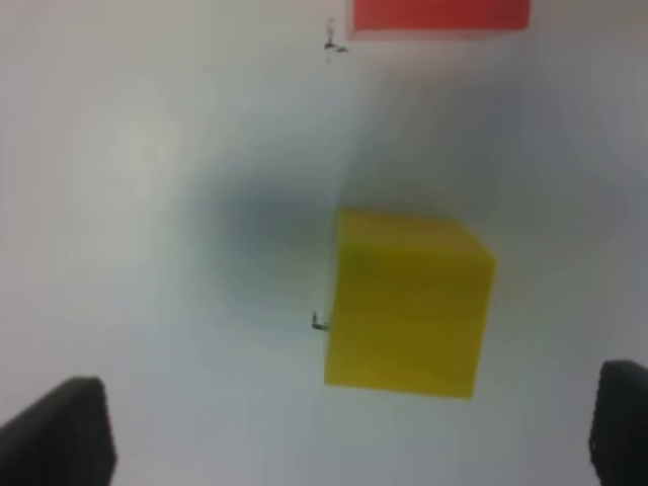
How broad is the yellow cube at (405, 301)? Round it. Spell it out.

four centimetres

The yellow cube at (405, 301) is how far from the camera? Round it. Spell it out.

fifteen centimetres

